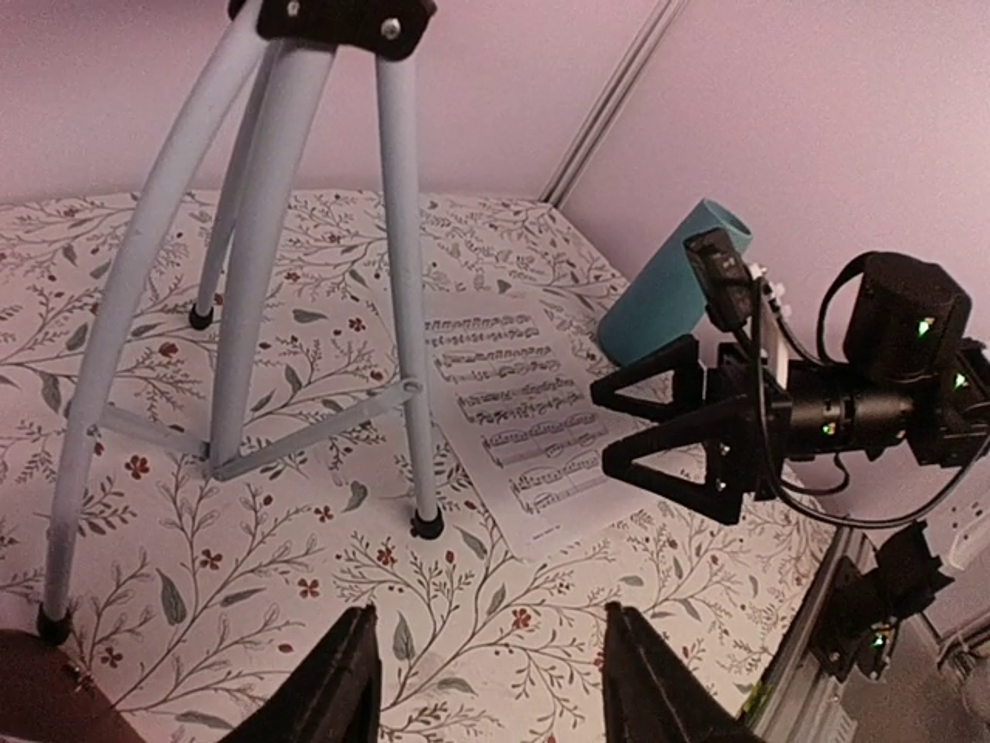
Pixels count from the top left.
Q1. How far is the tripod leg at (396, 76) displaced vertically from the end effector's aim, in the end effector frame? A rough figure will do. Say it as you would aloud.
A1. up: eleven centimetres

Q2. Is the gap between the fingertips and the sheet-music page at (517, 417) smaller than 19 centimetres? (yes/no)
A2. no

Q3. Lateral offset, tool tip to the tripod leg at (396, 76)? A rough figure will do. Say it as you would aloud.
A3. left: three centimetres

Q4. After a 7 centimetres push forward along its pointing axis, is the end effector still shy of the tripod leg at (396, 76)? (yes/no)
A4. yes

